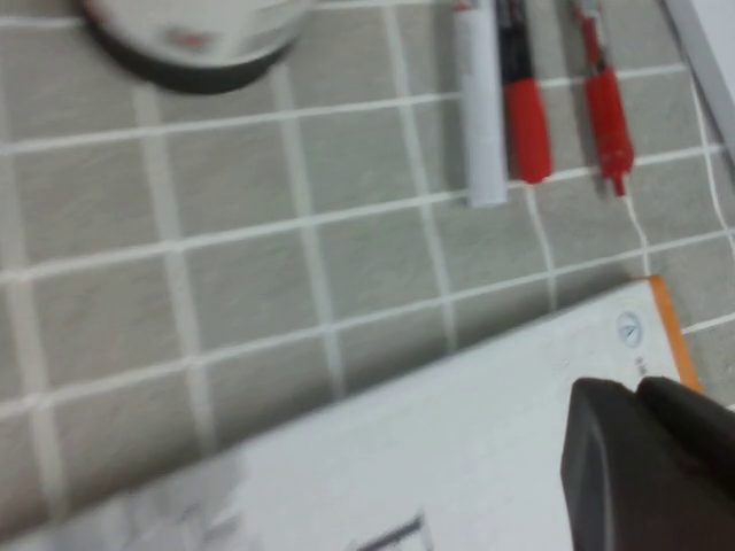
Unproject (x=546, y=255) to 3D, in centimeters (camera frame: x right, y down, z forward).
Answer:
(7.6, -1.2, 28.4)

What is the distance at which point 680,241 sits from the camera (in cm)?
30.6

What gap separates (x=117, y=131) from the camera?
0.235m

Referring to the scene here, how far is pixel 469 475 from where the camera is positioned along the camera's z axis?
0.811 ft

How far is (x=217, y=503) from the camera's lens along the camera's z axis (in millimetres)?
219

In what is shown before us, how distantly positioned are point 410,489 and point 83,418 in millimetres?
110

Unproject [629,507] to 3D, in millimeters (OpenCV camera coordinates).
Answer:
(28, 23, 73)

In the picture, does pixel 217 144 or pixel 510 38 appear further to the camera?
pixel 510 38

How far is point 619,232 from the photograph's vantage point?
0.972 feet

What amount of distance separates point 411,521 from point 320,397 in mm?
52

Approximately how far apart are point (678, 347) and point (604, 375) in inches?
1.54

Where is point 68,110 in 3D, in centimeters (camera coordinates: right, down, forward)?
(-9.6, -5.8, 23.1)

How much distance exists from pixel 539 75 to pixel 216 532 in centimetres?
21.6

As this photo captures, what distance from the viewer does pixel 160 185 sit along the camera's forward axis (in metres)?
0.238

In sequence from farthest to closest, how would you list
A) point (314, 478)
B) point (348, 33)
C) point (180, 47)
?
point (348, 33) → point (314, 478) → point (180, 47)

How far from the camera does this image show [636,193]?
301mm

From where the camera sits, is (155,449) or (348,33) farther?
(348,33)

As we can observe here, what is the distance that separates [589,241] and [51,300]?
0.679ft

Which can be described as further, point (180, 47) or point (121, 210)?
point (121, 210)

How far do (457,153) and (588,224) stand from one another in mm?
65

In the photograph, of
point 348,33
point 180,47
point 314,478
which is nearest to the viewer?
point 180,47

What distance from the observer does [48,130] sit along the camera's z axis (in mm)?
228

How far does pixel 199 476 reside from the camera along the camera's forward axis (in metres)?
0.218
